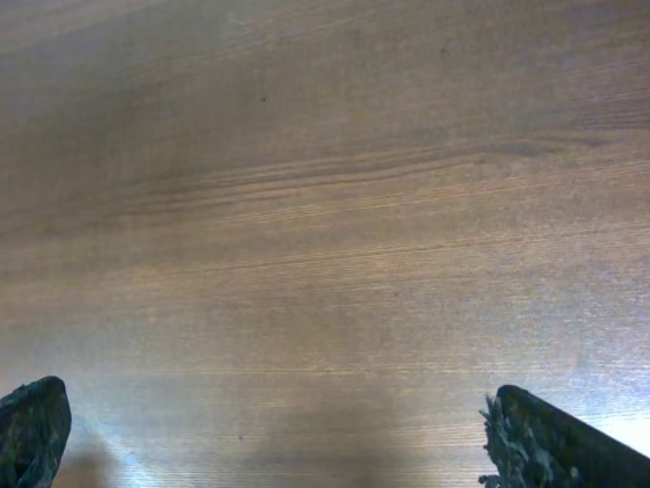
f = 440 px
### Let me know the depth of the surface at (515, 240). Measure in cm.
39.7 cm.

### Any idea how far the surface at (103, 374) is from the surface at (643, 149), in cm?
55.2 cm.

### Depth to the surface at (381, 187), please. Measure in cm.
42.8 cm.

### I need to know: is the surface at (513, 431) nearer the camera than the surface at (103, 374) is? (yes/no)
Yes.

### Which one is more in the foreground, the surface at (8, 198) or the surface at (34, 408)?
The surface at (34, 408).

### Distance from the surface at (381, 187) to the surface at (8, 198), in cm?
46.2 cm.

